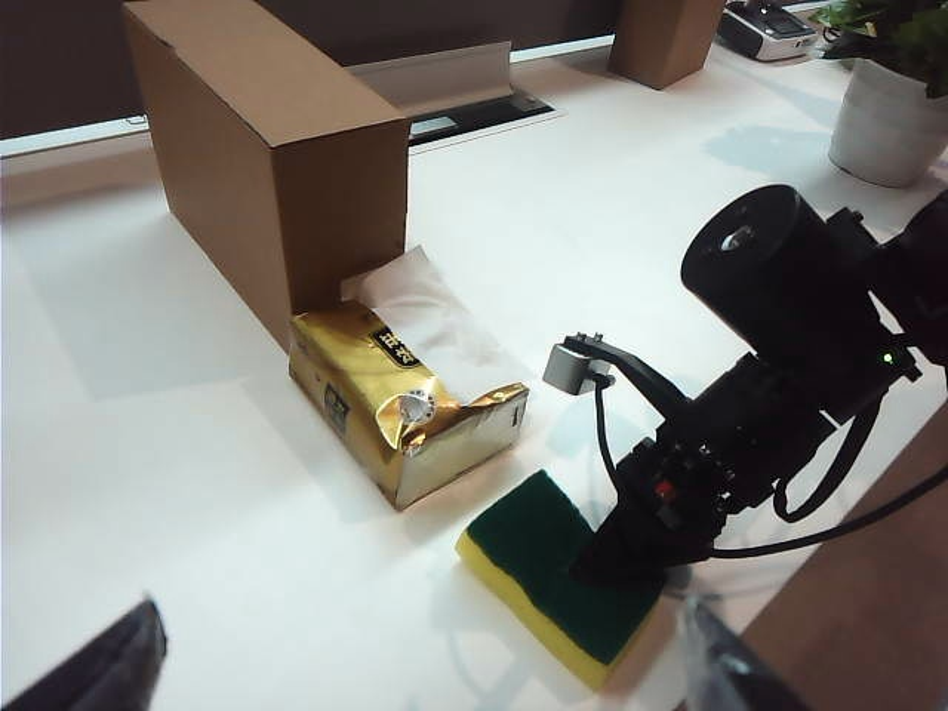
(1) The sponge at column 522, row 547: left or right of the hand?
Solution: right
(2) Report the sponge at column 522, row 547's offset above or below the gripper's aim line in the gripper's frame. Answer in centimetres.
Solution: down: 19.3
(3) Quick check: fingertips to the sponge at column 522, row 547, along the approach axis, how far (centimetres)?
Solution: 21.1
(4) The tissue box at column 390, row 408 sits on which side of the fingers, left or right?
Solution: left
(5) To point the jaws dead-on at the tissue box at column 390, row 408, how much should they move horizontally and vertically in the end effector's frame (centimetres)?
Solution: left: 5.0, down: 13.7
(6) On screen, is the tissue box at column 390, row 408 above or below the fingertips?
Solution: above
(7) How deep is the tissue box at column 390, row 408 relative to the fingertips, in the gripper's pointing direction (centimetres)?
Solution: 26.4
